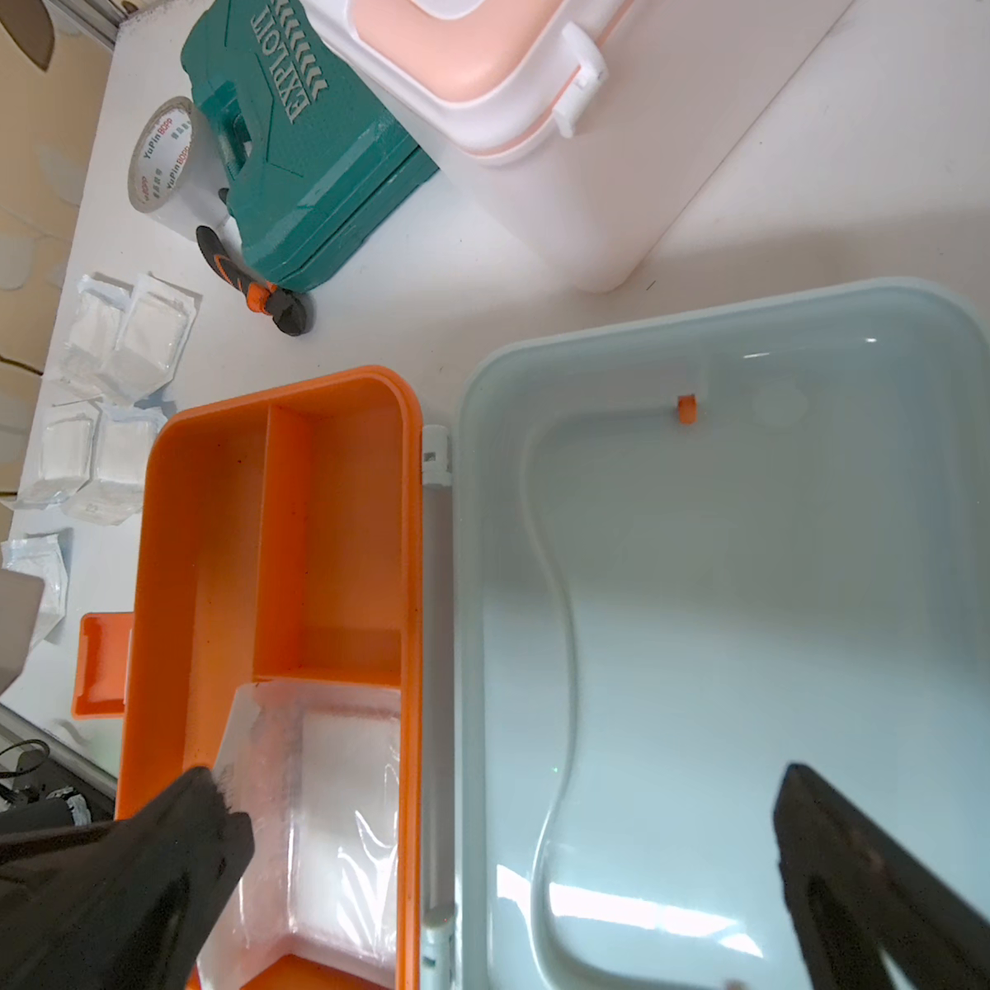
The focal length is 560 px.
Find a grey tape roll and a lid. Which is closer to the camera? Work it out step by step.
Grey tape roll: at (175, 162), depth ~ 48.6 cm
Lid: at (494, 67), depth ~ 17.9 cm
Depths: 17.9 < 48.6
Closer to the camera: lid
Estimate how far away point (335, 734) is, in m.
0.221
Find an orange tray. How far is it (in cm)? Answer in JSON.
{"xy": [280, 530], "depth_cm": 24.0}
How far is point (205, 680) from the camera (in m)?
0.268
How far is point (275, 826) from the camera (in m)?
0.219
